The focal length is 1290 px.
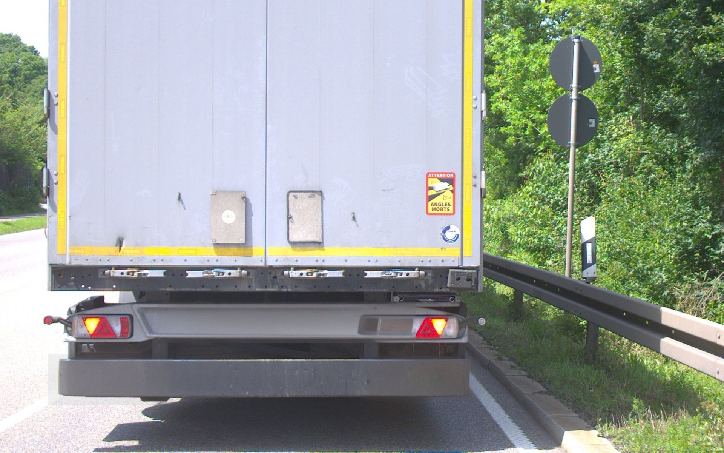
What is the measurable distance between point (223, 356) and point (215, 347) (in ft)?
0.62

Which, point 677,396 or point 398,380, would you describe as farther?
point 677,396

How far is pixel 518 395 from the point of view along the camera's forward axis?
1009cm

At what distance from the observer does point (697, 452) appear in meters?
6.87

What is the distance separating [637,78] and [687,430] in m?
14.5

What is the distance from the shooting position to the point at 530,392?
31.9 feet

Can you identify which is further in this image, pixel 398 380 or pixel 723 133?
pixel 723 133

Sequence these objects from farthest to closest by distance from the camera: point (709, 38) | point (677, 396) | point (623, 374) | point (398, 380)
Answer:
point (709, 38) > point (623, 374) > point (677, 396) > point (398, 380)

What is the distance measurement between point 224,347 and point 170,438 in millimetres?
652

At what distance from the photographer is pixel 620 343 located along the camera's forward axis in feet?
36.5

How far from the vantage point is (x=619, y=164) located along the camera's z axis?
69.8ft

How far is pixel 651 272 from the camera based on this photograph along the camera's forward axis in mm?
15290

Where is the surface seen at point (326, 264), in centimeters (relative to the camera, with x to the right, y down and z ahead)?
(-19, 24, 746)

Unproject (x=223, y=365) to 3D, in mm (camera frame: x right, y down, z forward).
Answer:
(-903, 945, 8569)

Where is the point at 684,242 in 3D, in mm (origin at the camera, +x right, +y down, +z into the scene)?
(3988, 252, 15877)

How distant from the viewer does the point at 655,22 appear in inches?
660

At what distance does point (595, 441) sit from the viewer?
7.80m

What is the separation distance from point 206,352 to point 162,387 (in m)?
0.84

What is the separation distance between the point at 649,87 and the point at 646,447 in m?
14.5

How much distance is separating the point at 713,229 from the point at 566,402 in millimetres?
6394

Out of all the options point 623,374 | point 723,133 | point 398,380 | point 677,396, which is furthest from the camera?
point 723,133

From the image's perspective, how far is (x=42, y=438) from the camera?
8.20 metres

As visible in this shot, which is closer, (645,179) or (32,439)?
(32,439)
